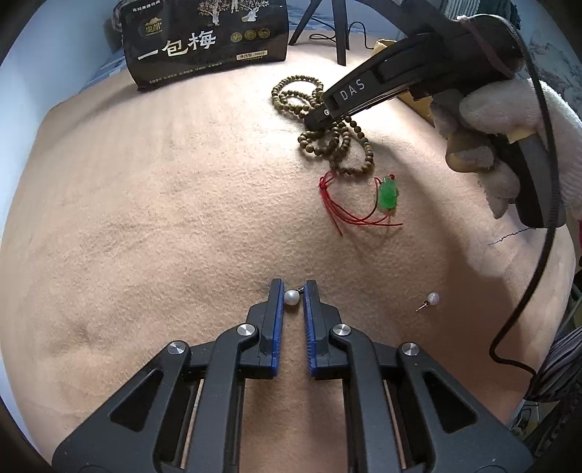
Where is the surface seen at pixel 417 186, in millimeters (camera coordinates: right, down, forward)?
(106, -36, 166)

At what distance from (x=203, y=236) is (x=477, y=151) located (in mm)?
181

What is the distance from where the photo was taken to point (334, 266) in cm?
13.2

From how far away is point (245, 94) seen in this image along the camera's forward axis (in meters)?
0.216

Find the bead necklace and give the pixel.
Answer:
(294, 91)

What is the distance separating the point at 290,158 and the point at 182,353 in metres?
0.150

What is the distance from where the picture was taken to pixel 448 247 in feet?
0.466

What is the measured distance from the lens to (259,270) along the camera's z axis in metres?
0.128

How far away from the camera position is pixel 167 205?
142mm

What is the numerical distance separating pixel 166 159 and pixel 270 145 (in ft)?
0.297

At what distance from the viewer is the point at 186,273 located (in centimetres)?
12.2

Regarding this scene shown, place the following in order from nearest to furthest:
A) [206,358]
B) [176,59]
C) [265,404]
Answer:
[206,358]
[265,404]
[176,59]

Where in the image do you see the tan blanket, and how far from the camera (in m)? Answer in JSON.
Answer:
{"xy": [145, 218], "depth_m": 0.136}

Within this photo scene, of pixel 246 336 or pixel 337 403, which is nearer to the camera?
pixel 246 336

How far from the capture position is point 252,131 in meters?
0.183

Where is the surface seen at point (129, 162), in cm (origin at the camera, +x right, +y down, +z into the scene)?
(-14.9, -6.2, 16.1)

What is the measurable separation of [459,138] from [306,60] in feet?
0.962

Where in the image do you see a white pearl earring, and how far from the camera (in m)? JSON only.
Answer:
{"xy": [291, 297], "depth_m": 0.119}

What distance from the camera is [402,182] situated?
0.548ft

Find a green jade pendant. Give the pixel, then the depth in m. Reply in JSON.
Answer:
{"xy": [388, 193], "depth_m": 0.156}

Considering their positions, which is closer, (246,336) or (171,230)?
(246,336)
